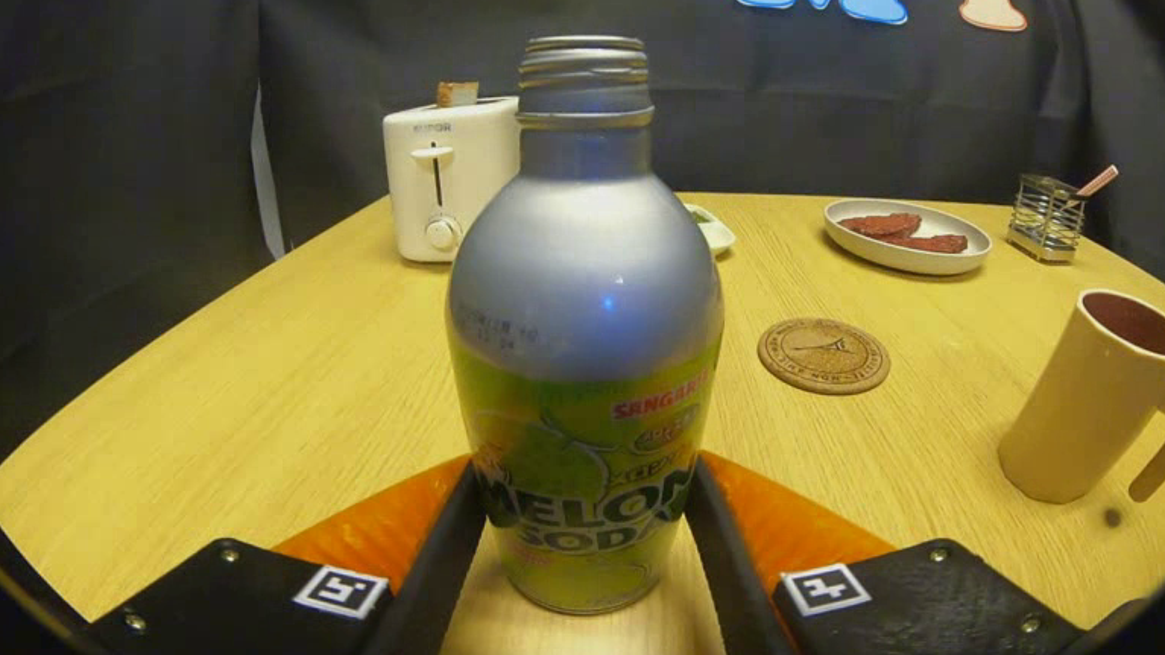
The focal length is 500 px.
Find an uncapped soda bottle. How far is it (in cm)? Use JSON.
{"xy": [587, 341], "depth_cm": 8.5}
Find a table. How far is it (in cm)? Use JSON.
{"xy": [269, 386], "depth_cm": 27.1}
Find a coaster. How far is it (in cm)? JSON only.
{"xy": [824, 354], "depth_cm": 30.2}
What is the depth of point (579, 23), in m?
0.66
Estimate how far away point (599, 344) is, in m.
0.09
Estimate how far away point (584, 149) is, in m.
0.09
